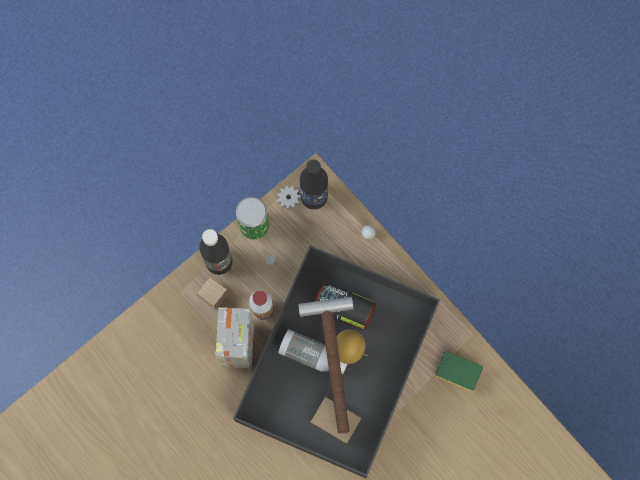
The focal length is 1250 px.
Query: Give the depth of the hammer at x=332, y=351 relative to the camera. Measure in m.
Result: 2.55
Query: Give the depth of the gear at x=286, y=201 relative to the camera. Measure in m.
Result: 2.73
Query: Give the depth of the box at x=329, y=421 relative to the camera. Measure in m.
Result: 2.61
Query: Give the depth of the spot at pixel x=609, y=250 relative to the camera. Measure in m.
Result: 3.68
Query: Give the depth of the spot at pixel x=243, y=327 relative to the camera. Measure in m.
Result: 2.52
